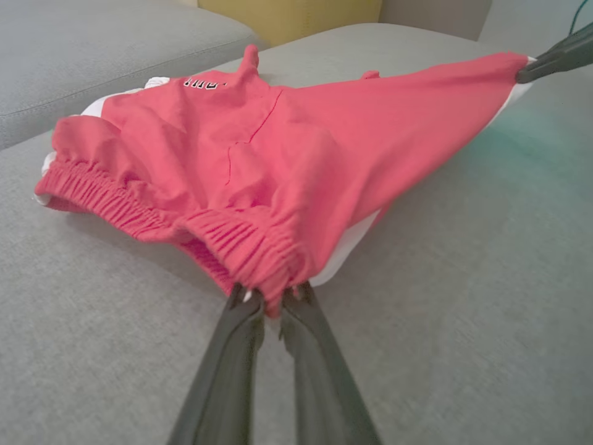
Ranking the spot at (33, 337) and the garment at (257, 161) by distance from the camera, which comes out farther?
The garment at (257, 161).
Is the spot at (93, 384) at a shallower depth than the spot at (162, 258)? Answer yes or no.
Yes.
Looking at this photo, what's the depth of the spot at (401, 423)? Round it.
5 inches.
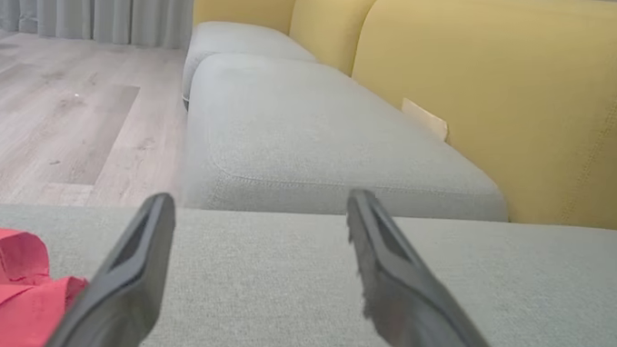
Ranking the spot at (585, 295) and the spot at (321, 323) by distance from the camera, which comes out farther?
The spot at (585, 295).
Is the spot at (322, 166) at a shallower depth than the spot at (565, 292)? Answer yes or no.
No.
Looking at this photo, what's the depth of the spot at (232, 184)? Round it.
27 inches.
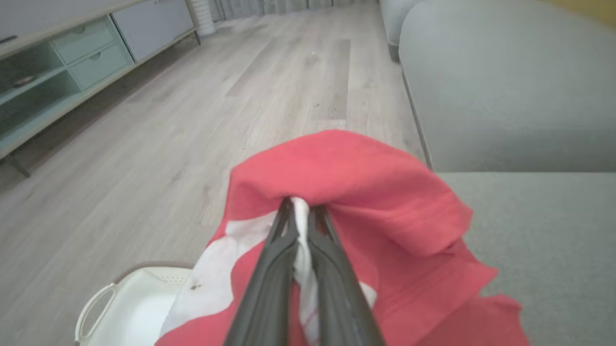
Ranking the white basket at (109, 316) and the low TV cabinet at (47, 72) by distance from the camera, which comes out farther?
The low TV cabinet.
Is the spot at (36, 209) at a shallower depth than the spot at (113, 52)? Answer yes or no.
Yes.
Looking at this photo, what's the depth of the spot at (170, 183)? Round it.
38 inches.
